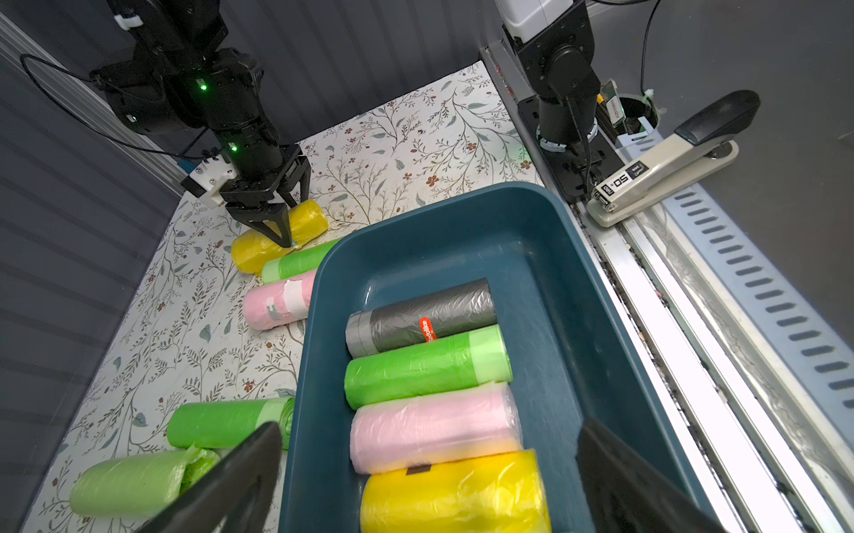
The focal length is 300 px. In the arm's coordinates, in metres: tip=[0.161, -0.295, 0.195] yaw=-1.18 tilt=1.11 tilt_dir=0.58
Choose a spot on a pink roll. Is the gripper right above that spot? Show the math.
Pink roll: at (461, 424)
Spot straight below the gripper: (497, 461)
Error right in the image: about -0.021 m
Error up in the image: about 0.020 m
Image right, in the arm's axes = (cos(yaw), sin(yaw)) = (cos(-1.18), sin(-1.18)) = (0.381, -0.925)
Image up, in the arm's axes = (-sin(yaw), cos(yaw)) = (0.925, 0.381)
Move = error right * image right + error up * image up = -0.021 * (0.381, -0.925) + 0.020 * (0.925, 0.381) = (0.010, 0.027) m
New position = tip + move = (0.161, -0.295) + (0.010, 0.027) = (0.171, -0.268) m
Distance to move = sqrt(0.010^2 + 0.027^2) = 0.029 m
Lined up (within 0.02 m)? 0.029 >= 0.02, so no
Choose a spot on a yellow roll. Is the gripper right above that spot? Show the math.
Yellow roll: at (485, 495)
Spot straight below the gripper: (497, 461)
Error right in the image: about -0.009 m
Error up in the image: about -0.018 m
Image right, in the arm's axes = (cos(yaw), sin(yaw)) = (cos(-1.18), sin(-1.18)) = (0.381, -0.925)
Image up, in the arm's axes = (-sin(yaw), cos(yaw)) = (0.925, 0.381)
Move = error right * image right + error up * image up = -0.009 * (0.381, -0.925) + (-0.018) * (0.925, 0.381) = (-0.020, 0.001) m
New position = tip + move = (0.161, -0.295) + (-0.020, 0.001) = (0.141, -0.294) m
Distance to move = sqrt((-0.020)^2 + 0.001^2) = 0.02002 m
Lined up (within 0.02 m)? 0.02002 >= 0.02, so no
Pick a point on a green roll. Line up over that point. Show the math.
Green roll: at (464, 359)
Spot straight below the gripper: (497, 461)
Error right in the image: about -0.017 m
Error up in the image: about 0.066 m
Image right, in the arm's axes = (cos(yaw), sin(yaw)) = (cos(-1.18), sin(-1.18)) = (0.381, -0.925)
Image up, in the arm's axes = (-sin(yaw), cos(yaw)) = (0.925, 0.381)
Move = error right * image right + error up * image up = -0.017 * (0.381, -0.925) + 0.066 * (0.925, 0.381) = (0.055, 0.041) m
New position = tip + move = (0.161, -0.295) + (0.055, 0.041) = (0.216, -0.254) m
Distance to move = sqrt(0.055^2 + 0.041^2) = 0.069 m
Lined up to begin with (within 0.02 m)? 0.069 >= 0.02, so no
